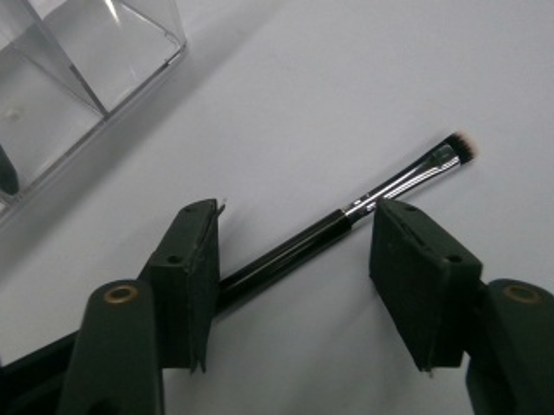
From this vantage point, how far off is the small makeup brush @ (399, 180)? Approx. 4.6 inches
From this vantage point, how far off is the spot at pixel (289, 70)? Approx. 5.4 inches
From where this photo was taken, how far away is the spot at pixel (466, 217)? Approx. 4.6 inches
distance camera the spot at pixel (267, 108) Approx. 5.1 inches
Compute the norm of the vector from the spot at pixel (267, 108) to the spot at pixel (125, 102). Approx. 2.0 inches
